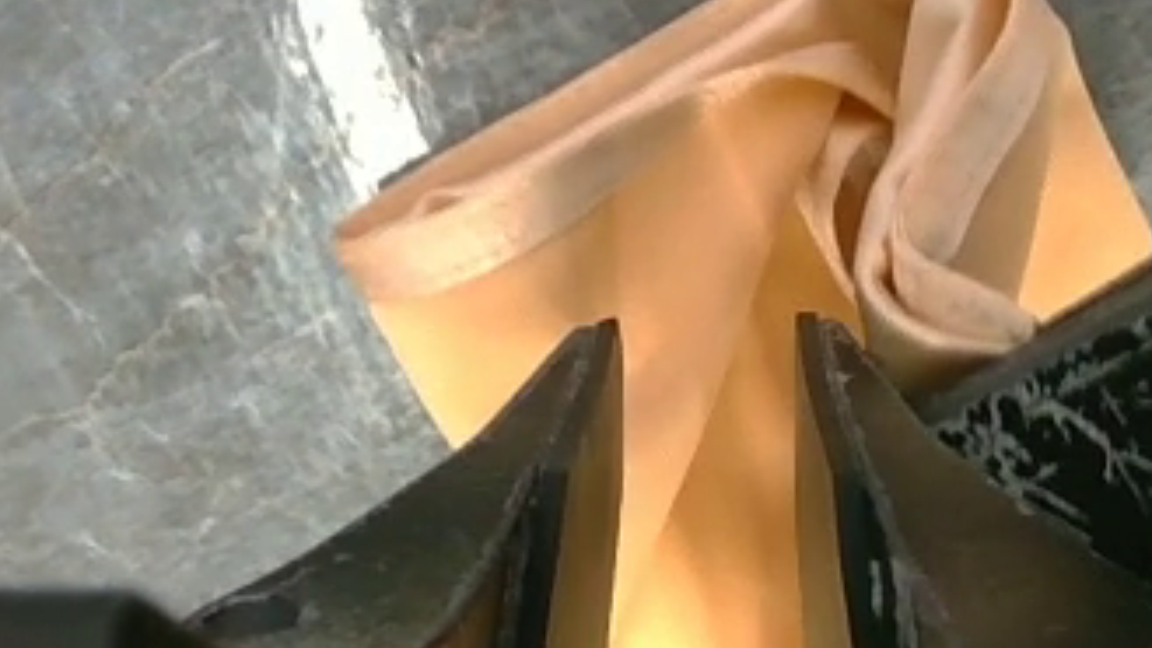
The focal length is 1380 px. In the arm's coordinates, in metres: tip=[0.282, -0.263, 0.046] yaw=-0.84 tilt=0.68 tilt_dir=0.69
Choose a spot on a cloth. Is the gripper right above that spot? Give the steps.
Cloth: pixel (649, 173)
Where the gripper would land: (703, 329)
Gap right in the image ≈ -0.006 m
Gap up in the image ≈ 0.019 m
Image right, in the arm's axes = (cos(yaw), sin(yaw)) = (cos(-0.84), sin(-0.84)) = (0.667, -0.745)
Image up, in the arm's axes = (-sin(yaw), cos(yaw)) = (0.745, 0.667)
Move = gap right × image right + gap up × image up = -0.006 × (0.667, -0.745) + 0.019 × (0.745, 0.667) = (0.010, 0.017) m
New position = tip + move = (0.282, -0.263) + (0.010, 0.017) = (0.292, -0.246) m
Length of the move = √(0.010² + 0.017²) = 0.01972 m
Lined up (within 0.02 m)? 0.01972 < 0.02, so yes
